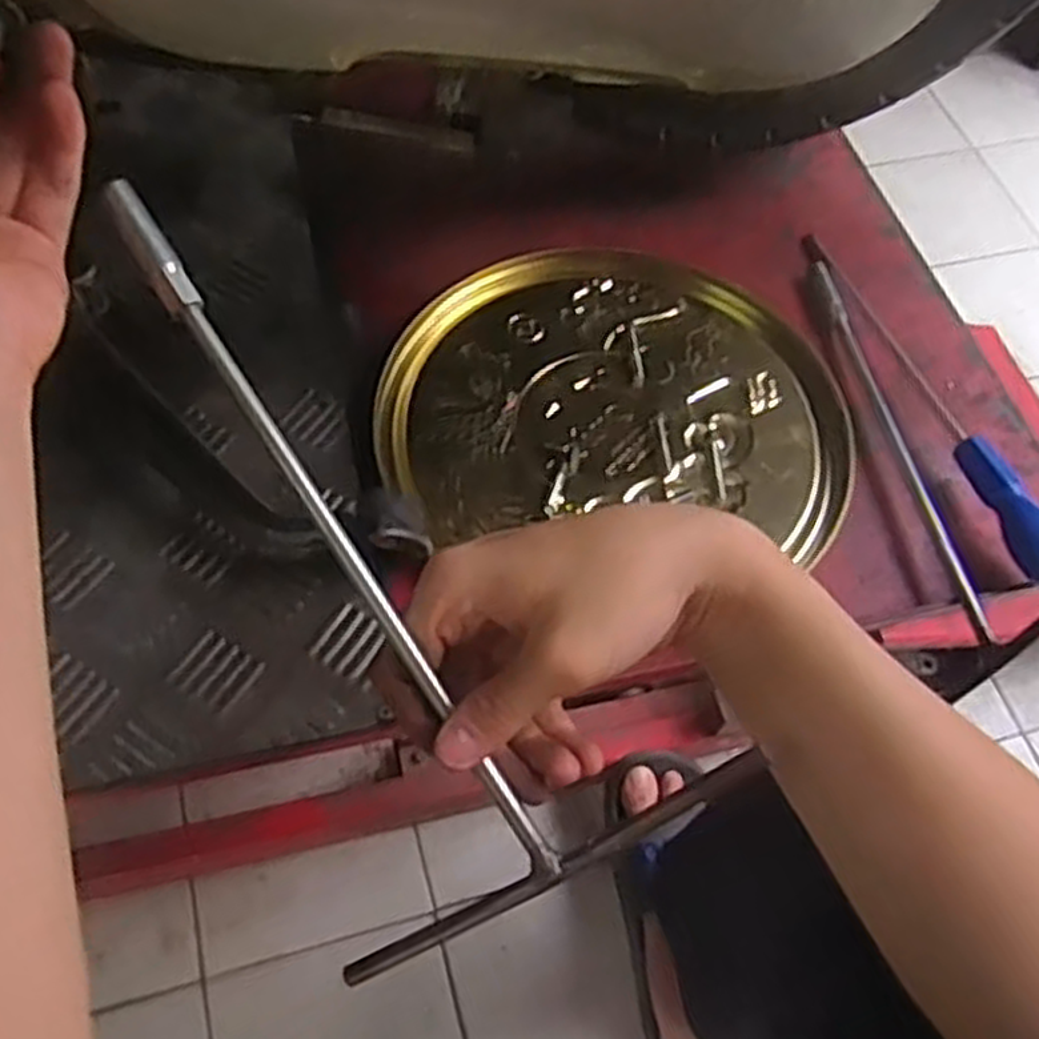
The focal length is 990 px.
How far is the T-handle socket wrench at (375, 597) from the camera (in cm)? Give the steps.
Opposite edges: (119, 178), (366, 983)
Real span across the view ≈ 29.2 cm
Apparent span = √((366 − 119)² + (983 − 178)²) = 842 px
Distance from the camera = focal length × real span / apparent span = 990 × 29.2 / 842 = 34.3 cm
